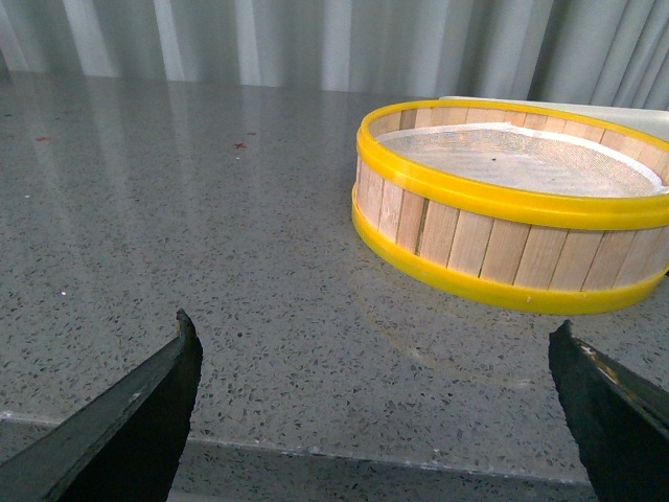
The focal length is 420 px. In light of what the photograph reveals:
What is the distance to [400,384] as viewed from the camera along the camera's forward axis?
0.600 ft

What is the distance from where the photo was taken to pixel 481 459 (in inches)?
6.07

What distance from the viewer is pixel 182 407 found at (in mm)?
88

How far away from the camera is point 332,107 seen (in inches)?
26.41

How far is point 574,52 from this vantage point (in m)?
0.679

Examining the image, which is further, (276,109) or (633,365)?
(276,109)

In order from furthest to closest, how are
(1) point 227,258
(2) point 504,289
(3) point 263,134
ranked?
1. (3) point 263,134
2. (1) point 227,258
3. (2) point 504,289

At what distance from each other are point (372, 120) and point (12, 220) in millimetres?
271

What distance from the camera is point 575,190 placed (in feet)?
1.018

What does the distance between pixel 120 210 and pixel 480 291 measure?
0.860 ft

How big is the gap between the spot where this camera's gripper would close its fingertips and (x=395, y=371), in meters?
0.094

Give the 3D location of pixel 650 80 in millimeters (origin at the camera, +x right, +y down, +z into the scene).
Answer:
(531, -297, 694)

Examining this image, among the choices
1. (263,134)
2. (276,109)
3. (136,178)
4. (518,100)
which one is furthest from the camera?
(518,100)

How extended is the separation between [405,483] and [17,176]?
0.402m

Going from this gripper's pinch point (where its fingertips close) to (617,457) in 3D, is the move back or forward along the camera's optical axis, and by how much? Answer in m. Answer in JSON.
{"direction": "back", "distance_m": 0.022}

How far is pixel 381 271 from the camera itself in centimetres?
25.9

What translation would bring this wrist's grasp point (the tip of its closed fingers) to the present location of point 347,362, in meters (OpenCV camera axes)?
(-0.003, 0.027, 0.091)

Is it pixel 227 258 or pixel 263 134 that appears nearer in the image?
pixel 227 258

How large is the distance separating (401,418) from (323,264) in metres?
0.118

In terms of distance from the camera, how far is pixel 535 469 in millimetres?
152

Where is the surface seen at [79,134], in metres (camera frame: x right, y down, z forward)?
(-0.293, -0.141, 0.476)

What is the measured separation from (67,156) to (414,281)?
0.373m

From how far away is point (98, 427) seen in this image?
0.219ft

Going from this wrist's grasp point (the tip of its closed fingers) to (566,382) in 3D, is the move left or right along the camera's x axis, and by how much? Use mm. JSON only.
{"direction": "right", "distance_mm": 43}

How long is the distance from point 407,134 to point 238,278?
212mm

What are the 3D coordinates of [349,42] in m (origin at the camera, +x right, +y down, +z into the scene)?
(0.026, -0.366, 0.707)
